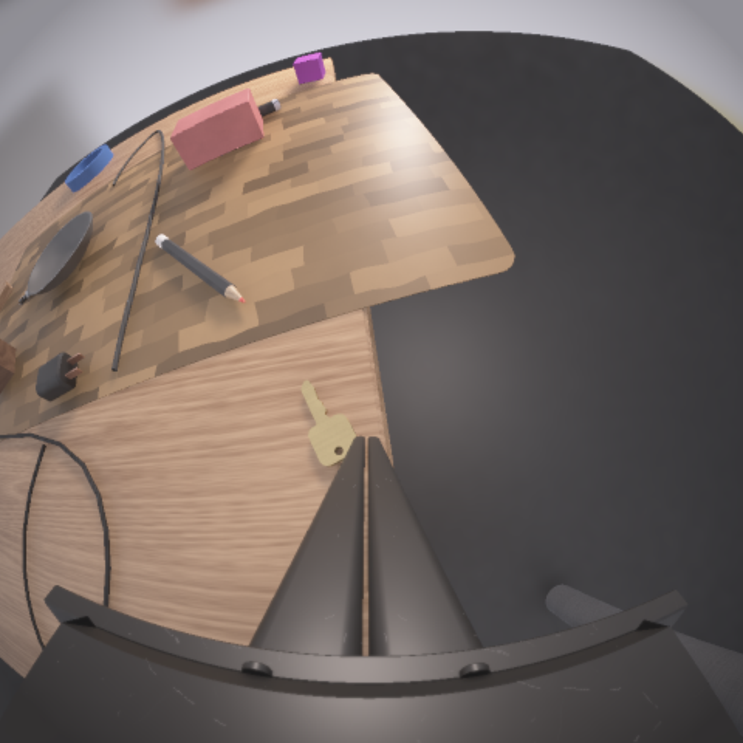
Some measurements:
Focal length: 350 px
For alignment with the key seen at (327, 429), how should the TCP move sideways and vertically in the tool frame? 18 millimetres left, 0 millimetres up
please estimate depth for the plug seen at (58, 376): ~180 millimetres
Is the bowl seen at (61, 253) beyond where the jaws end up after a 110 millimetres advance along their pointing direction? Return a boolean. True
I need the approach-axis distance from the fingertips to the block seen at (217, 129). ~183 millimetres
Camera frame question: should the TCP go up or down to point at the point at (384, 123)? Up
